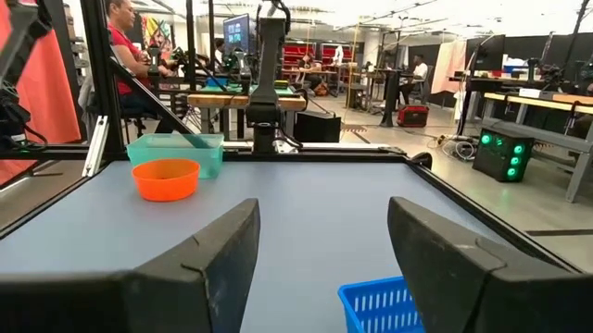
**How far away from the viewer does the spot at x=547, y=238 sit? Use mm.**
1901

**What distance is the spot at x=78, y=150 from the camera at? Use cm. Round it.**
73

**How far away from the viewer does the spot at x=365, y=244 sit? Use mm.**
421

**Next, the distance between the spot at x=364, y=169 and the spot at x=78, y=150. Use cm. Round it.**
70

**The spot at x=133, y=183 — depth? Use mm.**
573

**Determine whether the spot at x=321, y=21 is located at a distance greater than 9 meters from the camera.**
nope

